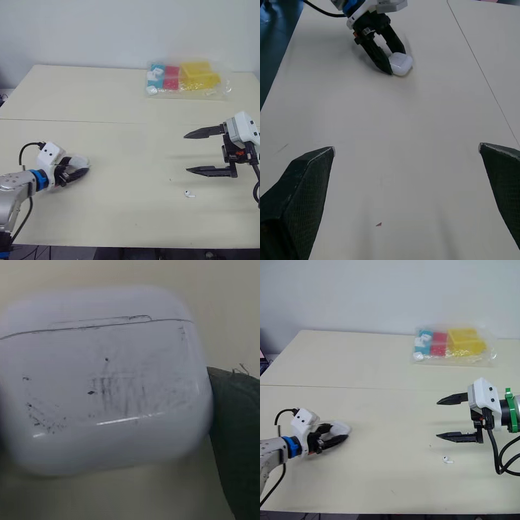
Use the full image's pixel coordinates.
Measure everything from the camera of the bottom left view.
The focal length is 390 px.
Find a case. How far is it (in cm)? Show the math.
Location: (99, 376)
Edge pixels: (86, 289), (113, 467)
Size in pixels = √((113 - 86)² + (467 - 289)²) = 180 px
True size ≈ 4.1 cm
Depth = focal length × true size / size in pixels = 390 × 4.1 / 180 = 8.9 cm
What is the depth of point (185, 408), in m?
0.082
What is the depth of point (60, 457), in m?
0.080
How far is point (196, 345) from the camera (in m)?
0.090
